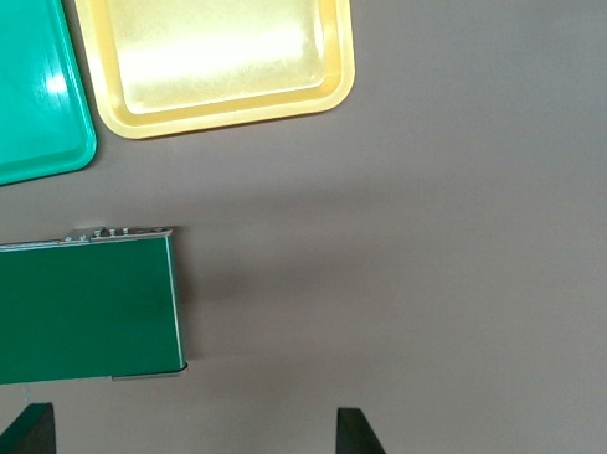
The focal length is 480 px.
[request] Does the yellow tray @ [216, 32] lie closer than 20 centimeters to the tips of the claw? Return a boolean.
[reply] false
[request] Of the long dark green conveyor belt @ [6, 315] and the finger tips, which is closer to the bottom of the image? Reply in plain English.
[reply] The finger tips are nearer the bottom of the image than the long dark green conveyor belt @ [6, 315].
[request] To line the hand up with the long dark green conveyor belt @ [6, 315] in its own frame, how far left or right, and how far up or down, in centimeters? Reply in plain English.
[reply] To line the gripper up with the long dark green conveyor belt @ [6, 315] in its own frame, it should move 22.2 centimeters to the left and 5.4 centimeters down.
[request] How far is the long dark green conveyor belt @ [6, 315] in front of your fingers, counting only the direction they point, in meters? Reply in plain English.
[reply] Only counting the approach direction, the long dark green conveyor belt @ [6, 315] is forward of the fingertip plane by 0.334 meters.
